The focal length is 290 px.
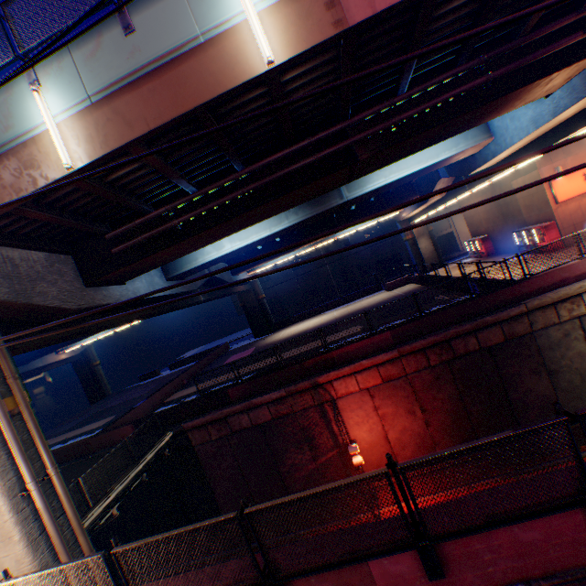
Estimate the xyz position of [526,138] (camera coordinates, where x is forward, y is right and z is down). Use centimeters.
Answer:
(1216, 967, -641)

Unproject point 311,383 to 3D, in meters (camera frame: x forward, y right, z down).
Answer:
(14.88, 0.95, 4.58)

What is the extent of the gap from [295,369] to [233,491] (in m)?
7.75

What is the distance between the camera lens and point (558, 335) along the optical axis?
44.4 ft

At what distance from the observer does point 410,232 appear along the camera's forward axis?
34.6 m

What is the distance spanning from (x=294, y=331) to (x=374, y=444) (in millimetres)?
17023

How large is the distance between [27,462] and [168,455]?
406 inches

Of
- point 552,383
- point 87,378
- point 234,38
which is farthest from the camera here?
point 87,378

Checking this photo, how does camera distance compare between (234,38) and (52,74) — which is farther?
(52,74)

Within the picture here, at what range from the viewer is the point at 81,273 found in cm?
1067

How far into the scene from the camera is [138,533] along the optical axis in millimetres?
17016

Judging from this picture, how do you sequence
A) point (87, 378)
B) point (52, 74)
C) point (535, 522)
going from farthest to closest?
point (87, 378)
point (52, 74)
point (535, 522)

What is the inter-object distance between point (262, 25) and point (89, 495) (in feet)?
50.2

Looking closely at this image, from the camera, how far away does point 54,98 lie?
6.58 metres

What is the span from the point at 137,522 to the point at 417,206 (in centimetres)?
3011

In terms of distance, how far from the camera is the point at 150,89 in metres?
6.35

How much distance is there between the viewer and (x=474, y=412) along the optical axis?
1427cm

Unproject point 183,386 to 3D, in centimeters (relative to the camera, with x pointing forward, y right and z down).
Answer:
(2588, -966, 829)

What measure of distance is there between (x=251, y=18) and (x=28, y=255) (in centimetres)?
910

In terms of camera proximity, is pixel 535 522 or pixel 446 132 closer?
pixel 535 522

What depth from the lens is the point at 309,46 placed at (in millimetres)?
5902

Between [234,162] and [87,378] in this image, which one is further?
[87,378]

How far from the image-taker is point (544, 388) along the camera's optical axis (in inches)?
544
